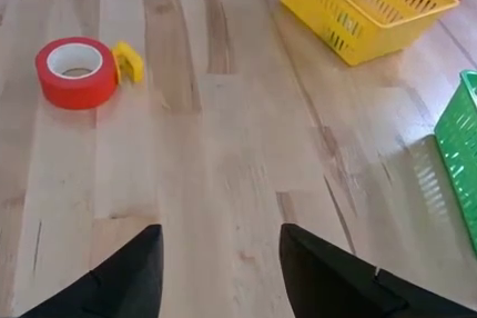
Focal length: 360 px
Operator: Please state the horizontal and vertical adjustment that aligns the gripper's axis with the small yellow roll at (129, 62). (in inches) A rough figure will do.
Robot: 3 inches left and 2 inches up
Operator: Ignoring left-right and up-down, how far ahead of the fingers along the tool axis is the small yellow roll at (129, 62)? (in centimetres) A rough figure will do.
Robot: 23 centimetres
